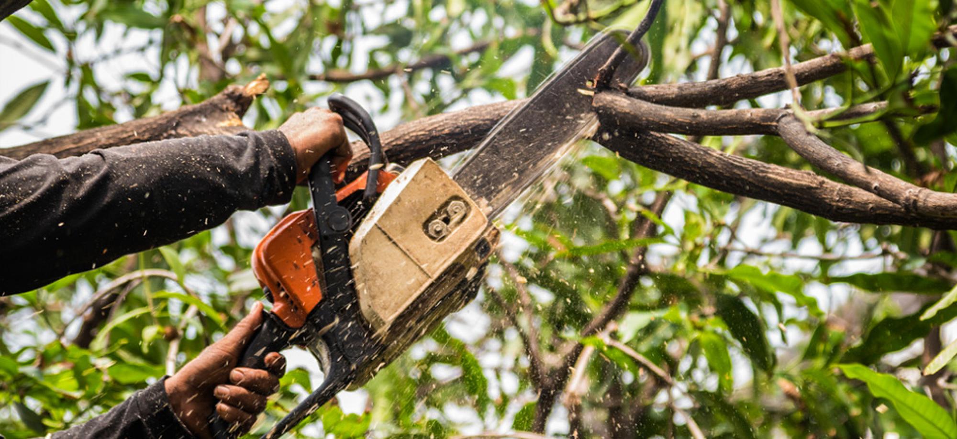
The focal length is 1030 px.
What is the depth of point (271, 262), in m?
1.358
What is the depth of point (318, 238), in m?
1.367
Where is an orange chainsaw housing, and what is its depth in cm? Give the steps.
Location: (297, 258)
Opposite edges: (272, 312), (366, 172)
Span in pixels = sqrt((366 - 272)**2 + (312 - 172)**2) = 169 px
Physical span ~ 22.4 cm
Distance = focal length * physical span / span in pixels = 1030 * 22.4 / 169 = 136.5 cm
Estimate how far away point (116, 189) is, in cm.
118.9
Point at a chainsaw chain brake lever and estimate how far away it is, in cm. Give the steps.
Location: (364, 133)
Opposite edges: (339, 93), (375, 194)
Span in pixels = sqrt((375 - 339)**2 + (194 - 93)**2) = 107 px
Physical span ~ 14.7 cm
Distance = focal length * physical span / span in pixels = 1030 * 14.7 / 107 = 141.5 cm
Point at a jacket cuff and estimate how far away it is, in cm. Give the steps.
Location: (281, 165)
Opposite edges: (272, 129), (286, 203)
Span in pixels = sqrt((286 - 272)**2 + (203 - 129)**2) = 75 px
Physical span ~ 9.6 cm
Distance = focal length * physical span / span in pixels = 1030 * 9.6 / 75 = 131.8 cm
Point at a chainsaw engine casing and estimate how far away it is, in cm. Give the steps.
Location: (386, 262)
Opposite edges: (273, 304), (490, 224)
Span in pixels = sqrt((490 - 273)**2 + (304 - 224)**2) = 231 px
Physical span ~ 30.6 cm
Distance = focal length * physical span / span in pixels = 1030 * 30.6 / 231 = 136.4 cm
